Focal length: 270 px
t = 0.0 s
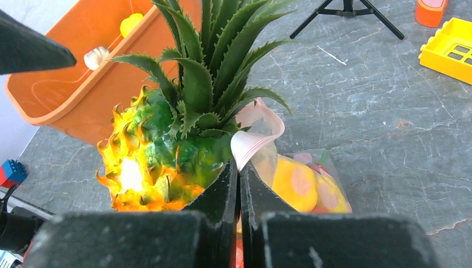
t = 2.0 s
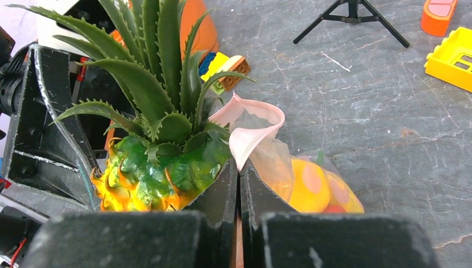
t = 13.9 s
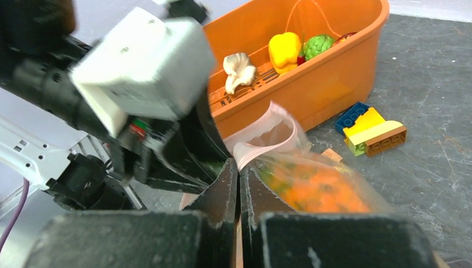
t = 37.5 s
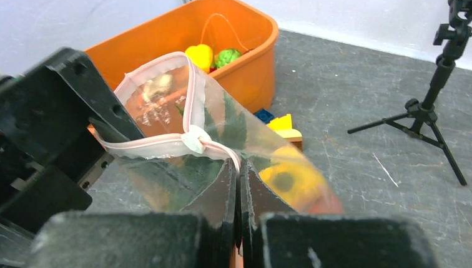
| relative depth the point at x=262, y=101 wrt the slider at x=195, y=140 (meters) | 0.38 |
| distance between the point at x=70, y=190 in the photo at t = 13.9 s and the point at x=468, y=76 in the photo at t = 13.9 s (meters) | 0.69 |
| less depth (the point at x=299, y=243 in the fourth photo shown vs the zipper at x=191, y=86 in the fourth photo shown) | point at x=299, y=243 in the fourth photo shown |
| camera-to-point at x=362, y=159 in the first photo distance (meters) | 0.35 |
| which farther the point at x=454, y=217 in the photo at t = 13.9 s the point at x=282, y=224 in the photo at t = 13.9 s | point at x=454, y=217 in the photo at t = 13.9 s |
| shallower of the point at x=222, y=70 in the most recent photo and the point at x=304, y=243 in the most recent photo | point at x=304, y=243 in the most recent photo |
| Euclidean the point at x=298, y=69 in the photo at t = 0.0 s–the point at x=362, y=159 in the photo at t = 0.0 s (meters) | 0.20 |
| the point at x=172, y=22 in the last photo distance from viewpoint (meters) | 0.60 |
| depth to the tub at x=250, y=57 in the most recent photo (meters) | 0.42 |
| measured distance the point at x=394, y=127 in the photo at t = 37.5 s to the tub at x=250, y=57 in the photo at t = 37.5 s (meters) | 0.29 |
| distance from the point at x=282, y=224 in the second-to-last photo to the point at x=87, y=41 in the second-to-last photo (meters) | 0.77 |
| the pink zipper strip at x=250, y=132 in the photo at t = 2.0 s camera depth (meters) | 0.14 |
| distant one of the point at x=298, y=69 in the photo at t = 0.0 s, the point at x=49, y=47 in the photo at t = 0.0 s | point at x=298, y=69 in the photo at t = 0.0 s |
